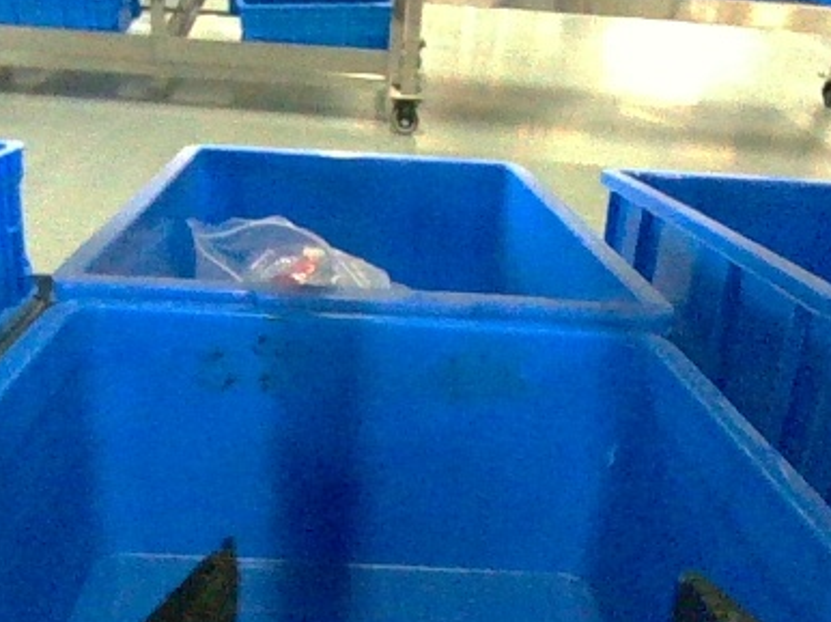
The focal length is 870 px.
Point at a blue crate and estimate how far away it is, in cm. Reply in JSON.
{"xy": [468, 235], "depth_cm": 91.5}
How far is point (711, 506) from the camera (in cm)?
36.5
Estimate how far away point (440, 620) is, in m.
0.48
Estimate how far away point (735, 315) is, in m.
0.63
